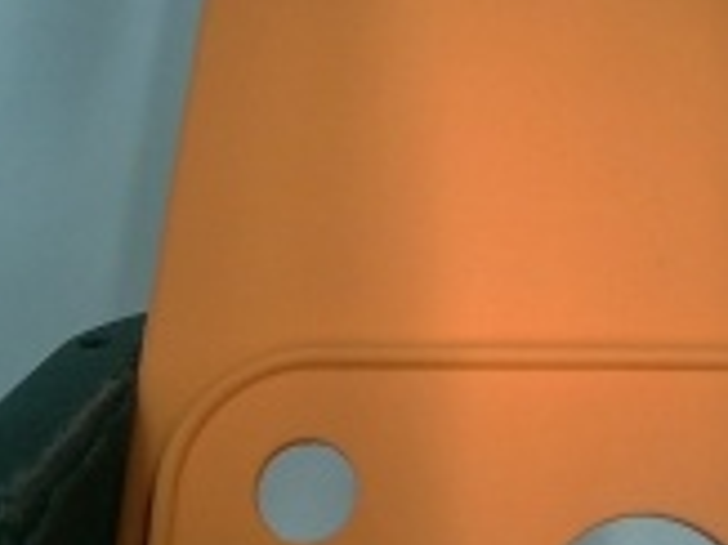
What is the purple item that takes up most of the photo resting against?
The item that takes up most of the photo is orange, not purple, and what it rests against isn't clear.
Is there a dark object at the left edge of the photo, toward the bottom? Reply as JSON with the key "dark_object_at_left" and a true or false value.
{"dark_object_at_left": true}
For this image, determine the depth of the spot at x=582, y=149. I need it in centimeters. Tell me briefly.
Depth: 7.9 cm.
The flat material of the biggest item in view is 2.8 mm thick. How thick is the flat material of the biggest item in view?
2.8 mm
The spot at x=359, y=29 is how far from the camera, in centimeters? Tell me briefly.
Close to 8.7 cm.
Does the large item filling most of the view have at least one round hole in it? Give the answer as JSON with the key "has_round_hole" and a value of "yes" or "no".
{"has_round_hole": "yes"}
